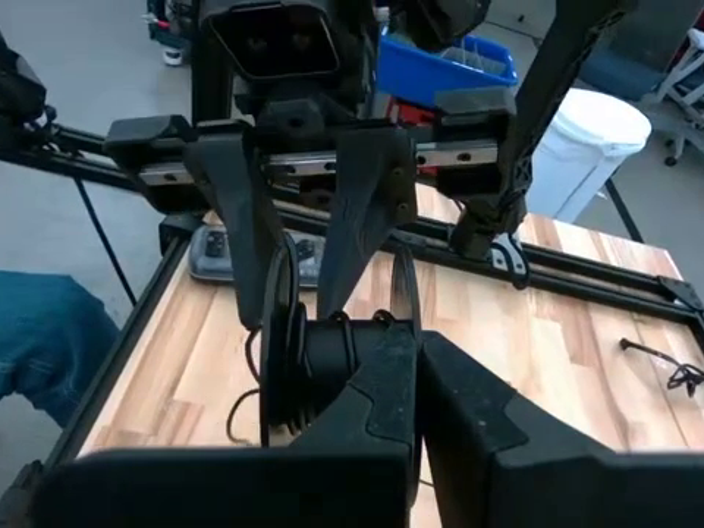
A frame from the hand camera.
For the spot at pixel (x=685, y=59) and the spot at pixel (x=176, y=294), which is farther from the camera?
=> spot at pixel (x=685, y=59)
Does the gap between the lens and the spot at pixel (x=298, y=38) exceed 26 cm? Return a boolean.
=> False
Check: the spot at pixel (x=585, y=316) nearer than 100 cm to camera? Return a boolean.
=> True
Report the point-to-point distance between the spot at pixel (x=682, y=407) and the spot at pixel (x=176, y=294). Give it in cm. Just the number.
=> 62.9
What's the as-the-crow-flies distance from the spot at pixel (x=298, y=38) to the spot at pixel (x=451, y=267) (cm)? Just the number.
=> 51.6
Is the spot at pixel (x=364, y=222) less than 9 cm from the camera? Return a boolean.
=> False
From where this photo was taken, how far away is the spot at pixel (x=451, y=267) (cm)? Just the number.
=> 66.2
